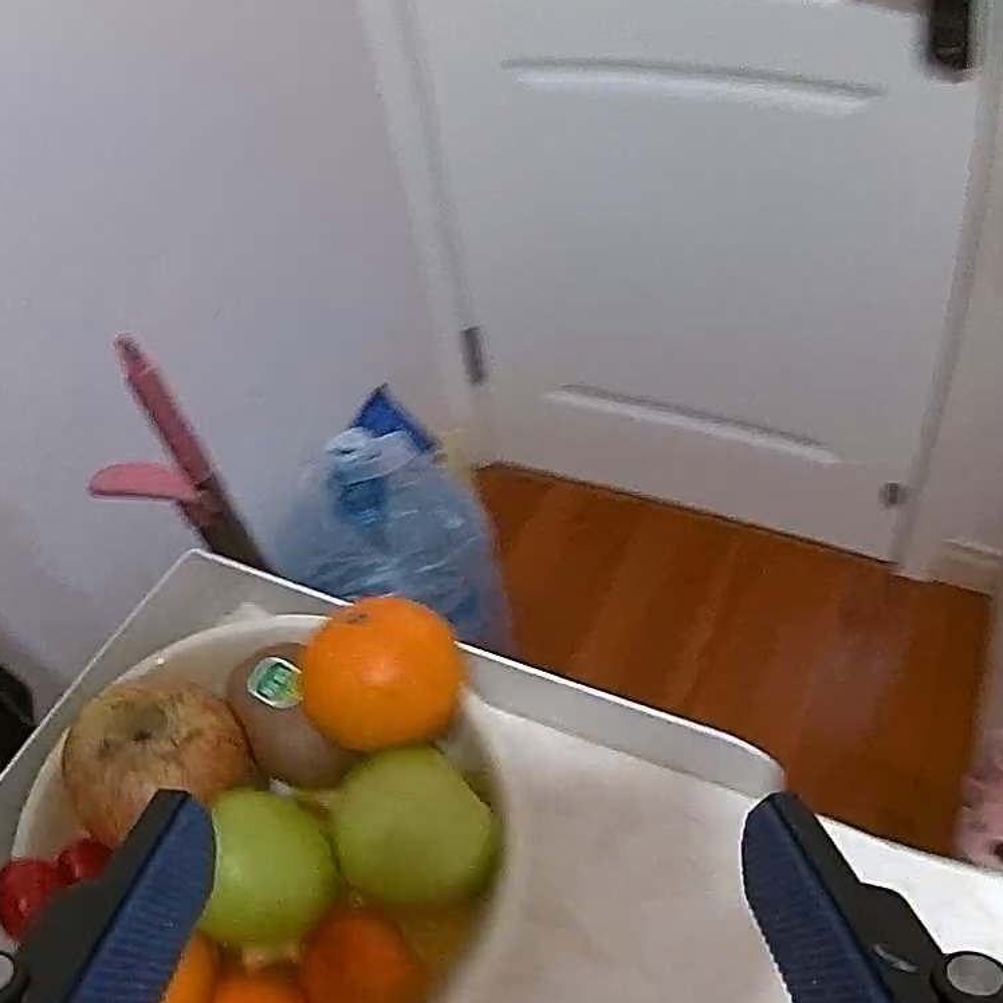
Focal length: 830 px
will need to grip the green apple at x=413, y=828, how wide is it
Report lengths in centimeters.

About 5.0 cm.

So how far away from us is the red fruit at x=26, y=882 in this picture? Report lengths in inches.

9.7 in.

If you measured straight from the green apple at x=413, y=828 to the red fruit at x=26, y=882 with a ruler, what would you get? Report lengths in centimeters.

About 14.1 cm, straight-line.

